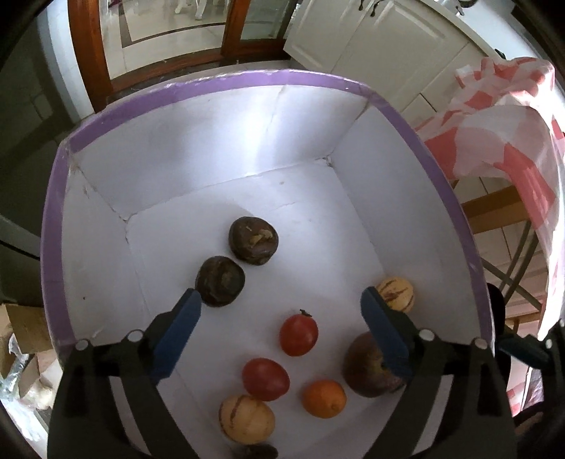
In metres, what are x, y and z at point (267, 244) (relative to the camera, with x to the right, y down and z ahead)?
(-0.011, 0.010, 0.176)

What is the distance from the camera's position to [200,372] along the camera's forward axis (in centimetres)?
14.6

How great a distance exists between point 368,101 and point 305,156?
0.300 ft

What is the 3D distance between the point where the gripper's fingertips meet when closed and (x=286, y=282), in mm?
61

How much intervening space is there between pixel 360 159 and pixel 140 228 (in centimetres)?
22.4

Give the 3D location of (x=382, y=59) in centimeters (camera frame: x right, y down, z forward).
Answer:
(38.7, -66.8, 56.8)

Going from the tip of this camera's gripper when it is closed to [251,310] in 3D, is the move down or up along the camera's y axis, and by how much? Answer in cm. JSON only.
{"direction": "down", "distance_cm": 3.1}

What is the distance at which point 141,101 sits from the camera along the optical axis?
83 millimetres

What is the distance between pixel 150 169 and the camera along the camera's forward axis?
0.134 metres

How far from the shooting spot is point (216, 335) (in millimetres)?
160

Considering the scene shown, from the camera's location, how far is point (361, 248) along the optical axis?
0.224 metres

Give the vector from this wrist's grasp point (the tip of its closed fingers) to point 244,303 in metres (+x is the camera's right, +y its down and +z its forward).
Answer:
(-0.031, 0.025, 0.044)

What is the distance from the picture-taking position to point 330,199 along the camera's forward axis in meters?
0.231

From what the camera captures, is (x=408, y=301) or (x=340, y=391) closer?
(x=340, y=391)

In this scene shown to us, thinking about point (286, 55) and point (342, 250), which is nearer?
point (342, 250)

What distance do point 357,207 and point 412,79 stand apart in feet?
2.355

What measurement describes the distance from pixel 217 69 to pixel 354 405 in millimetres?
1344

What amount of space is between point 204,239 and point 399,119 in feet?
0.653

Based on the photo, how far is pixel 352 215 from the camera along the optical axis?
23.3 cm

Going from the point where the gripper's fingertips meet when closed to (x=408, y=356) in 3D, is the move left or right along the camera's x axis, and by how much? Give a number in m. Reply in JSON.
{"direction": "right", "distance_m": 0.046}

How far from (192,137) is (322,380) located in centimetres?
22.3

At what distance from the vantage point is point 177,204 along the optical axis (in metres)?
0.183

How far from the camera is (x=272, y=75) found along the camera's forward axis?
11.6 cm

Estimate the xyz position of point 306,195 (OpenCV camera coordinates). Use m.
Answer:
(0.026, -0.039, 0.224)

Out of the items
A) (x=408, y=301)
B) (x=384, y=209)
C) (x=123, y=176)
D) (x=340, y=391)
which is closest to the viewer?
(x=123, y=176)

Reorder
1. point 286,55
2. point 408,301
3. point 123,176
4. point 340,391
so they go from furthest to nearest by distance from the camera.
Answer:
point 286,55 → point 408,301 → point 340,391 → point 123,176

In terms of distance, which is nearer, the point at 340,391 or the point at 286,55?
the point at 340,391
